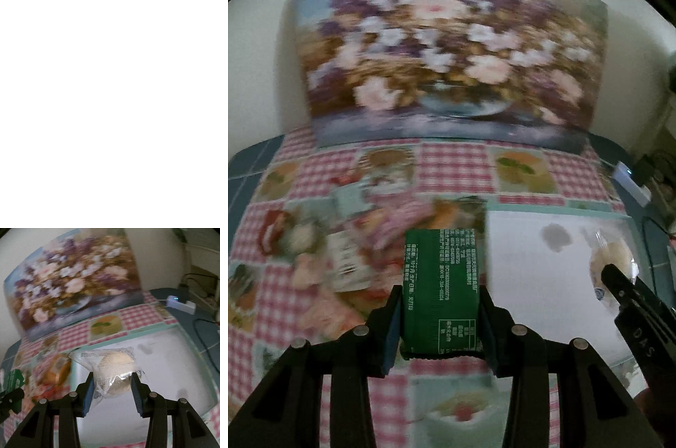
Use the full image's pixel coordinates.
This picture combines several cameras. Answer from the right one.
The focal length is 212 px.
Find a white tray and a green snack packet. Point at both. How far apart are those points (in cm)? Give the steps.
White tray: pixel (535, 290), depth ≈ 24.1 cm
Green snack packet: pixel (439, 262), depth ≈ 11.0 cm
Difference in the image plane ≈ 13.4 cm
Depth difference = 24.1 - 11.0 = 13.1 cm
Total distance = √(difference in the image plane² + depth difference²) = √(13.4² + 13.1²) = 18.7 cm
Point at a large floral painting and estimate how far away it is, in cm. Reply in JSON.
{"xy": [449, 69], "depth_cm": 27.6}
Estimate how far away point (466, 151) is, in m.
0.359
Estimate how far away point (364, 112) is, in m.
0.334
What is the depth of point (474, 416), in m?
0.172
